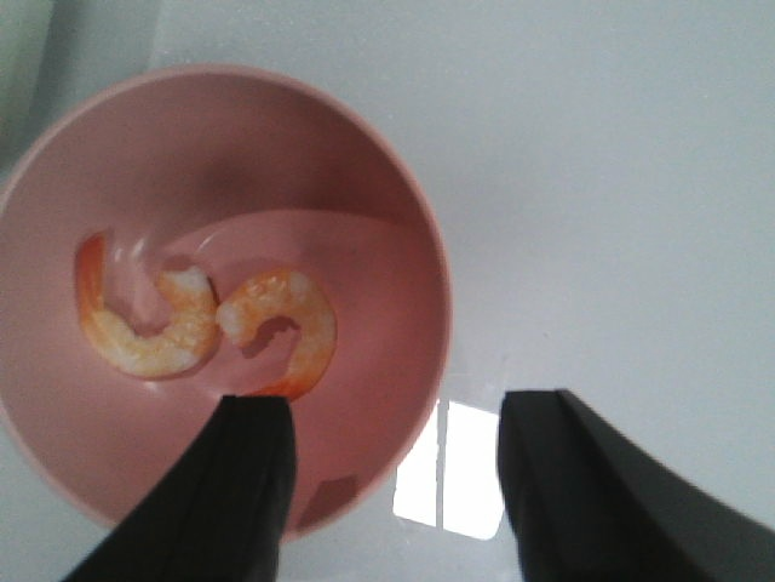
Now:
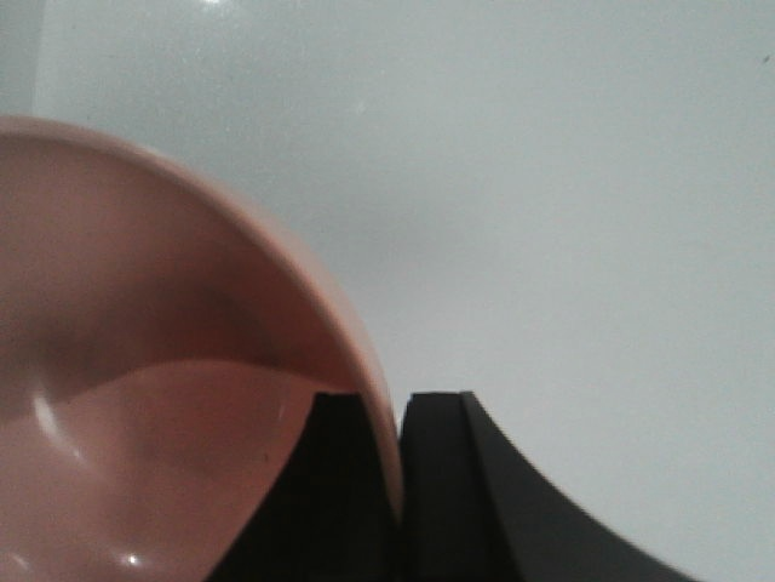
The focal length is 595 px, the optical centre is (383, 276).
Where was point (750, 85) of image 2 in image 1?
out of view
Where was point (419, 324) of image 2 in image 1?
[598, 271]
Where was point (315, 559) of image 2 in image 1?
on the gripper
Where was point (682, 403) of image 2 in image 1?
out of view
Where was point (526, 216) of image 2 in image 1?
[751, 160]
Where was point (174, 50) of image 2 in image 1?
out of view
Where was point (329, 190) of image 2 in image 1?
[516, 94]
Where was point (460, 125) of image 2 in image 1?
[691, 34]
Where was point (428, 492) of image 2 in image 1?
on the gripper
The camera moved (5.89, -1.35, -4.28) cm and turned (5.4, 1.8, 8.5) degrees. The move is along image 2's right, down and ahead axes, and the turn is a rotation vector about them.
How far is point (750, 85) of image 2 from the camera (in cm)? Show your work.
Match in image 1: out of view, so can't triangulate
Depth ≈ 28.6 cm
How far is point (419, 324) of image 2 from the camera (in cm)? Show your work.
Match in image 1: (598, 271)
Lens distortion: small
With the camera's turn undone = (598, 271) rotated by (-5.4, -1.8, -8.5) degrees = (578, 297)
Disparity in x = 578 - 419 = 159 px
Pixels from centre = 578 - 383 = 195 px
Depth = (focal length * move right - pixels from centre * move ahead) / disparity = (595 * 5.89 - 195 * (-4.28)) / 159 = (3504.55 - (-834.6)) / 159 = 4339.15 / 159 = 27.3 cm
